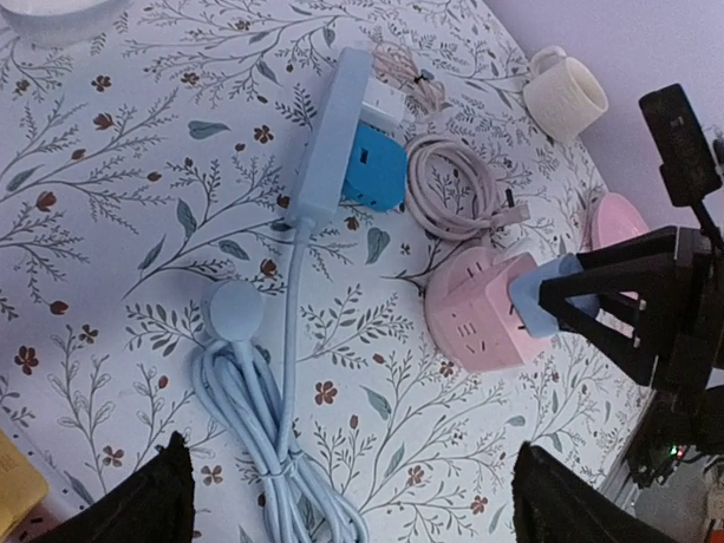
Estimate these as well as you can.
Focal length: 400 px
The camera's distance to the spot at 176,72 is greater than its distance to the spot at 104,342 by 7.1 centimeters.
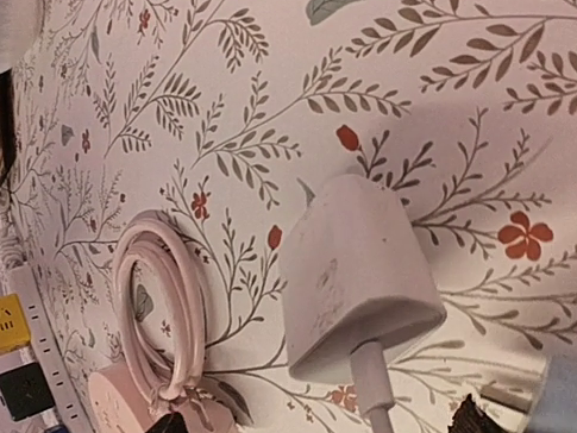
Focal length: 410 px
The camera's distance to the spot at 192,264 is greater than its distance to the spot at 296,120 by 4.6 centimeters.
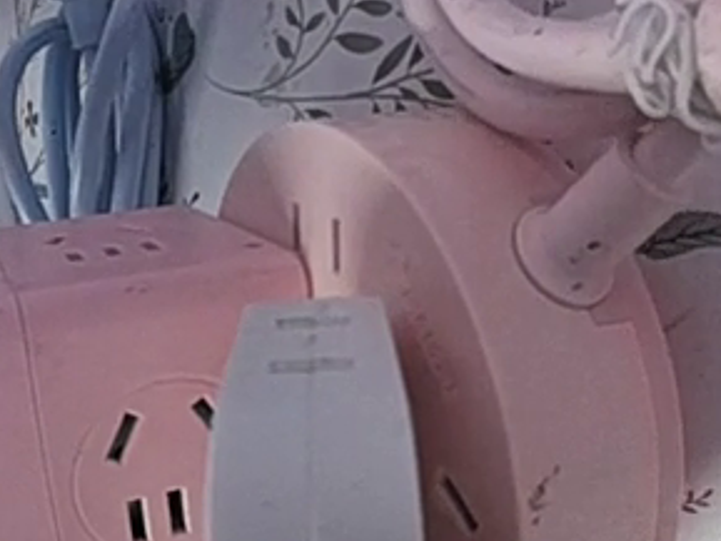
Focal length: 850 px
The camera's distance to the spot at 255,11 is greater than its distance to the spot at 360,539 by 12.4 centimeters.
